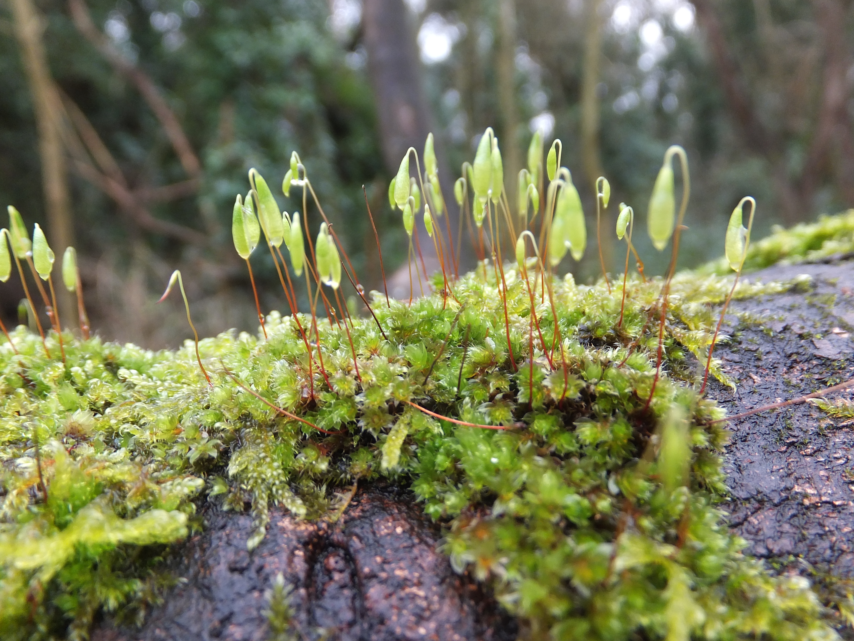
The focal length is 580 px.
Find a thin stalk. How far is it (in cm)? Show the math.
Pixel: (672, 262)
Edges: (646, 408), (682, 149)
Span in the image = √((682 - 646)² + (408 - 149)²) = 261 px
Real span ≈ 1.4 cm
Distance from the camera = focal length × real span / span in the image = 580 × 1.4 / 261 = 3.1 cm
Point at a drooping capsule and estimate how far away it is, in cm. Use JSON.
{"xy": [662, 208], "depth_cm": 2.7}
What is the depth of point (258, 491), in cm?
3.3
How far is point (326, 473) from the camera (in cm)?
3.5
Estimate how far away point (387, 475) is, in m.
0.035
